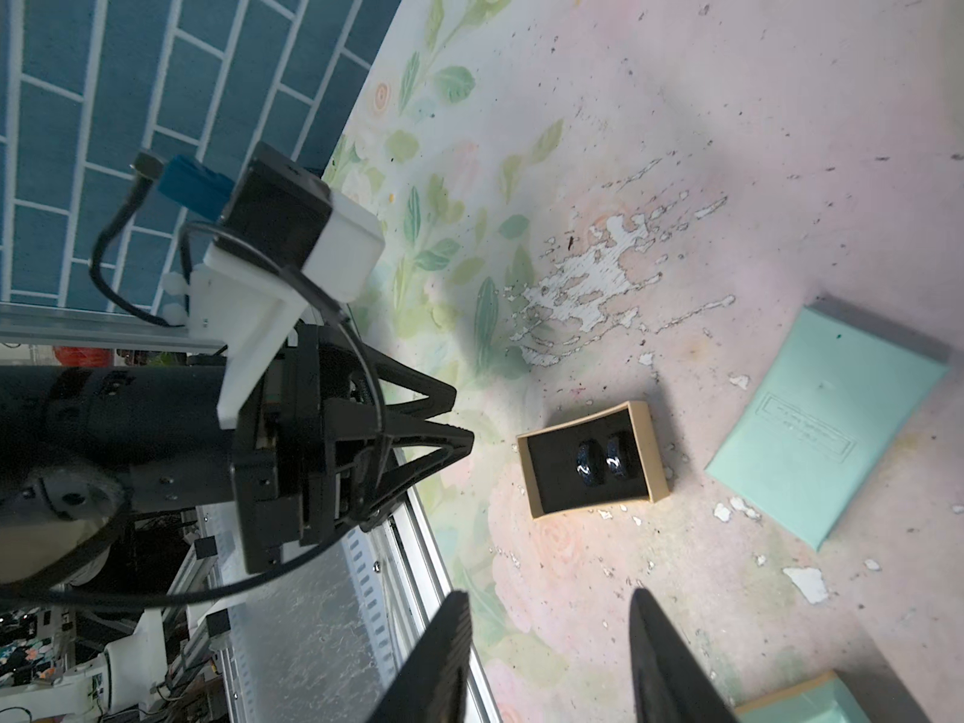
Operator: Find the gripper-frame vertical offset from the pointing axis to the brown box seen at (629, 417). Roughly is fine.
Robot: In the end effector's frame, the vertical correction needed to align with the brown box seen at (629, 417) is 2 centimeters down.
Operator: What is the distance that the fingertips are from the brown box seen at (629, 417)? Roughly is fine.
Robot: The fingertips are 12 centimeters from the brown box seen at (629, 417).
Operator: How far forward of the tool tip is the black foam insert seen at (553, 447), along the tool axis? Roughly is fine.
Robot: Something like 13 centimeters.
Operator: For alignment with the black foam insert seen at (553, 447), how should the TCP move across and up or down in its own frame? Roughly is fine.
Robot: To center the black foam insert seen at (553, 447) on the tool axis, the gripper moves 1 centimeter to the right and 6 centimeters down.
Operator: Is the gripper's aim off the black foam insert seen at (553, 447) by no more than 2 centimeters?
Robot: No.
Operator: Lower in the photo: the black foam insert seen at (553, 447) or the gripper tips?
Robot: The gripper tips are lower in the photo.
